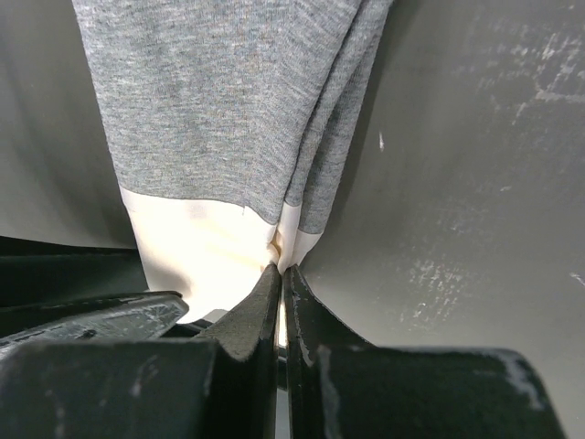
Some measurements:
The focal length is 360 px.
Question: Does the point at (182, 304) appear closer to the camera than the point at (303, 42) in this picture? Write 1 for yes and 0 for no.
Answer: 0

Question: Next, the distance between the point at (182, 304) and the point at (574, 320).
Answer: 147mm

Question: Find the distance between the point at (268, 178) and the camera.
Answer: 111mm

